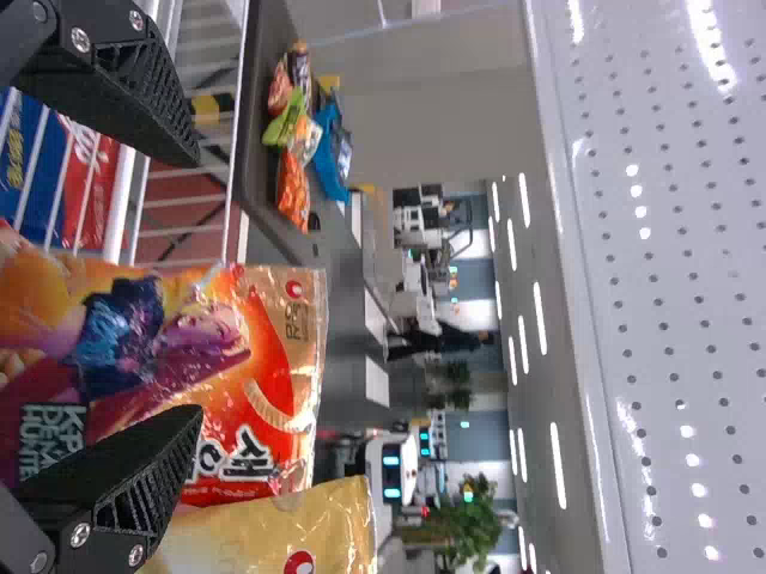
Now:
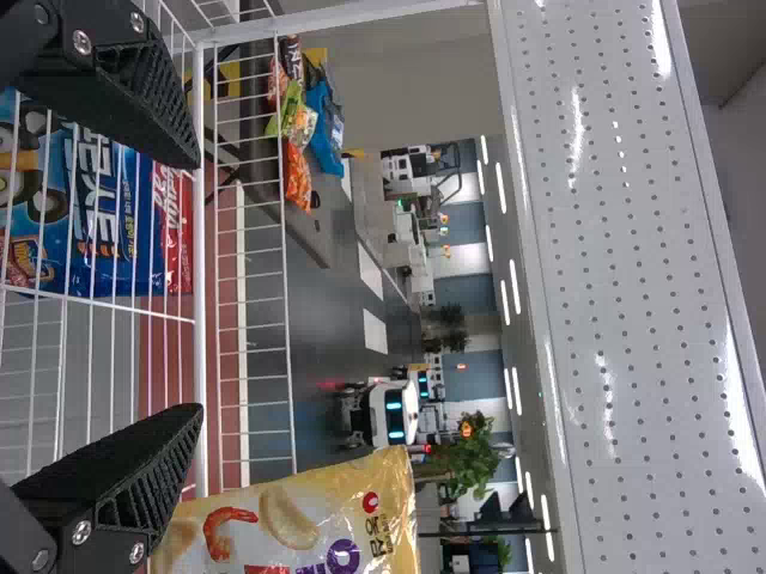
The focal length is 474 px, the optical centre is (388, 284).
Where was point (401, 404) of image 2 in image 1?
[399, 460]
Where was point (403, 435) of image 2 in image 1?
[400, 494]
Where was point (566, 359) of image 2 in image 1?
[621, 360]
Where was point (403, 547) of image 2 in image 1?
out of view
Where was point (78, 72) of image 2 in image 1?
on the gripper
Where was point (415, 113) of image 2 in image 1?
[428, 148]
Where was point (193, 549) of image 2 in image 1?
out of view
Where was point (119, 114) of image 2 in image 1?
on the gripper
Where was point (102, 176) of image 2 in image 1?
out of view
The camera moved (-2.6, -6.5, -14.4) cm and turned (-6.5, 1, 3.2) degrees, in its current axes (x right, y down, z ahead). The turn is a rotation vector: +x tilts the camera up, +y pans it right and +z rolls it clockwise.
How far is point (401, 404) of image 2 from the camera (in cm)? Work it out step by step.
Match in image 1: (399, 460)
Lens distortion: small
With the camera's turn undone = (399, 460) rotated by (6.5, -1, -3.2) degrees = (398, 400)
Disparity in y = 400 - 404 = -4 px, too small to triangulate
Estimated depth ~ 422.9 cm
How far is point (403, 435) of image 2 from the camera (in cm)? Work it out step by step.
Match in image 1: (400, 494)
Lens distortion: small
With the camera's turn undone = (400, 494) rotated by (6.5, -1, -3.2) degrees = (401, 432)
Disparity in y = 432 - 435 = -3 px, too small to triangulate
Estimated depth ~ 416.9 cm
